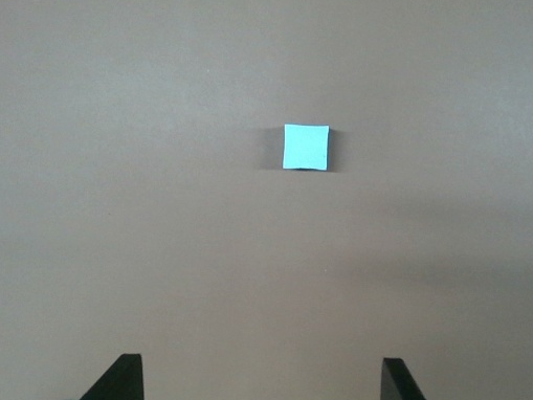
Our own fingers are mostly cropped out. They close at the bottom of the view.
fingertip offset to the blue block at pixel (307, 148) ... 3.5 cm to the right, then 13.5 cm up, then 39.5 cm forward.
